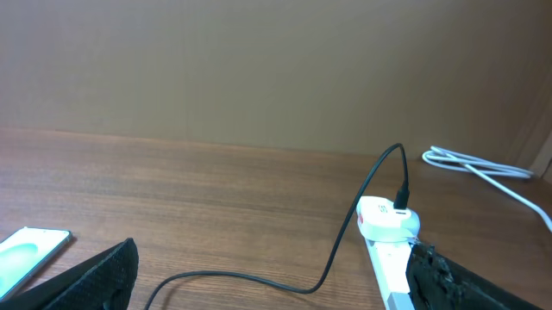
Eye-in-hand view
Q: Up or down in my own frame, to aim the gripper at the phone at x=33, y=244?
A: Move down.
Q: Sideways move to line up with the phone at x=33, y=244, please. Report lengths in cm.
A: 28 cm left or so.
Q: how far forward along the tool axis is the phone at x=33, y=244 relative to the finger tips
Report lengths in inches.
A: Approx. 7 in.
